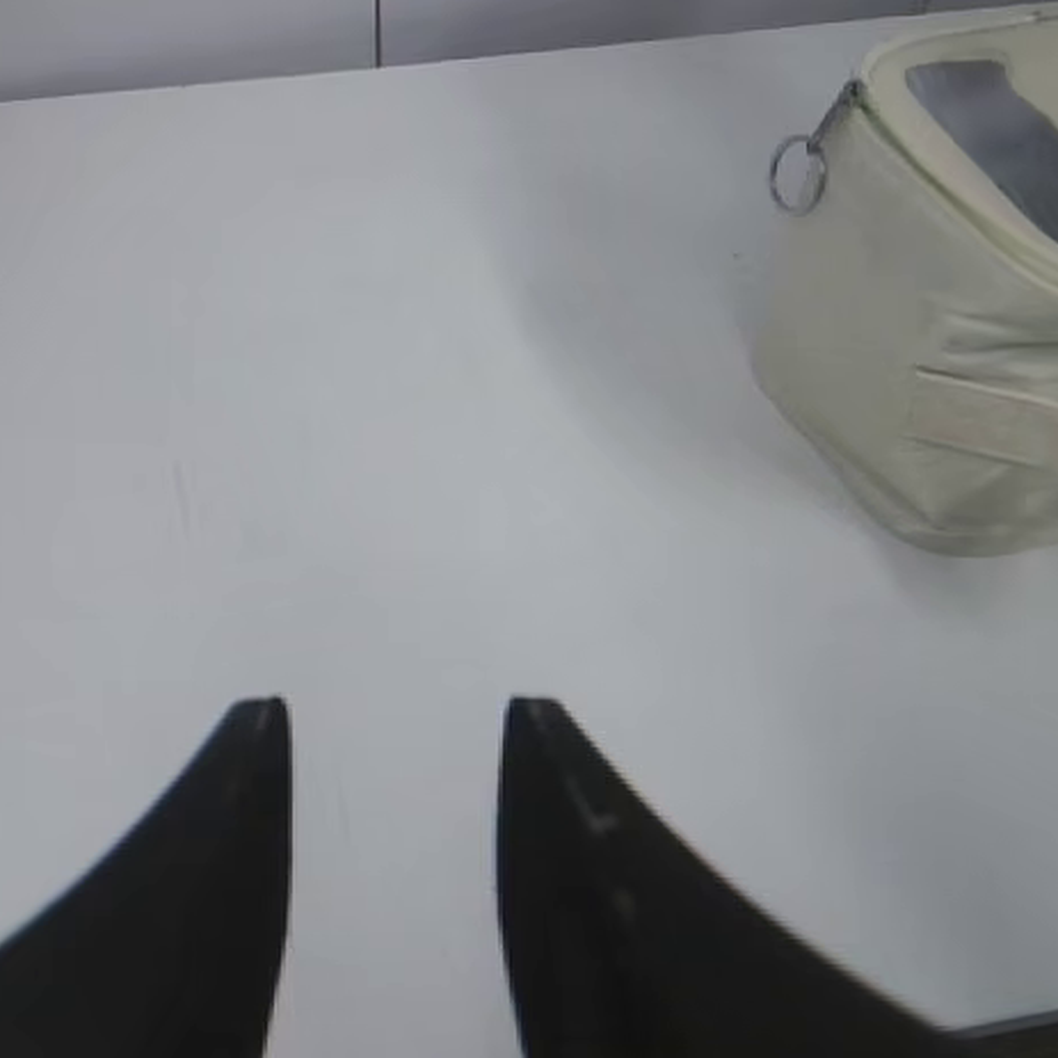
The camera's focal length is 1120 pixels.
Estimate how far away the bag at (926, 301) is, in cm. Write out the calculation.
Physical size ≈ 18.2 cm
Edge pixels: (926, 35), (926, 547)
Size in the image = 547 - 35 = 512 px
Depth = focal length × physical size / size in the image = 1120 × 18.2 / 512 = 39.8 cm
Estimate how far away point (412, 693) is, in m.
0.382
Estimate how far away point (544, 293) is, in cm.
53.8
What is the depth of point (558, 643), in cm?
39.4
